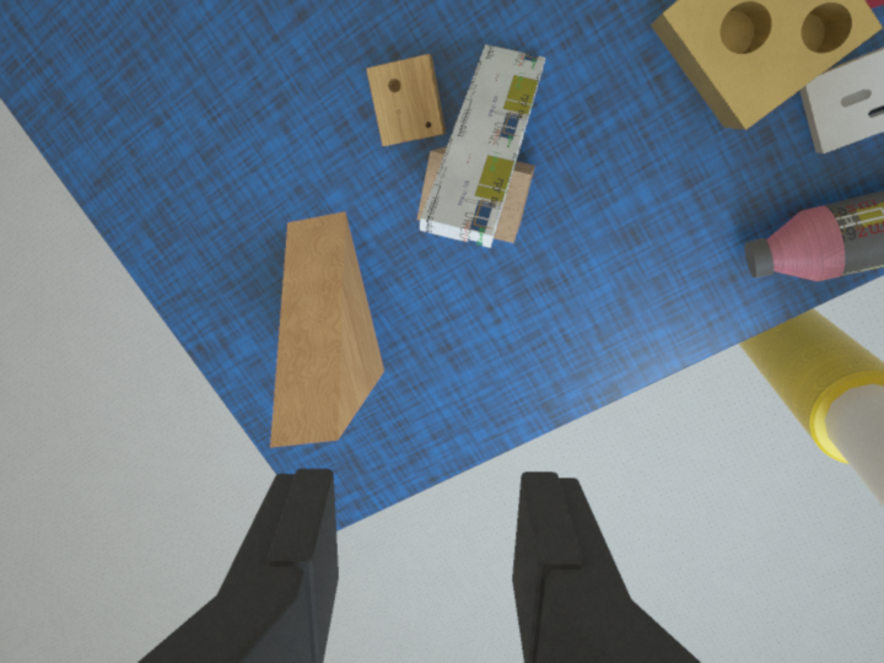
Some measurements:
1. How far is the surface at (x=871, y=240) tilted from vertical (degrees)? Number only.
87
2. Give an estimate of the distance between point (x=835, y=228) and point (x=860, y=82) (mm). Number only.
110
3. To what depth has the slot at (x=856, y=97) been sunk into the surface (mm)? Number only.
7
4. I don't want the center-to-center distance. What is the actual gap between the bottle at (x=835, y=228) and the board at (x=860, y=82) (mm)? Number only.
39
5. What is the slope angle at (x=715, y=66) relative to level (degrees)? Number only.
0
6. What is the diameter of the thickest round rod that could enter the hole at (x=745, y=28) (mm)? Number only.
33
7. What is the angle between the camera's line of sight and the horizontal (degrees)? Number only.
69
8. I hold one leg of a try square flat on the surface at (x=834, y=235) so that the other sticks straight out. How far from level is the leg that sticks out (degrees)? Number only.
66
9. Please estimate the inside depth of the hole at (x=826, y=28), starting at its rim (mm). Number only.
47
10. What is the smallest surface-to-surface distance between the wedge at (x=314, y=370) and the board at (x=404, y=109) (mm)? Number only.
72
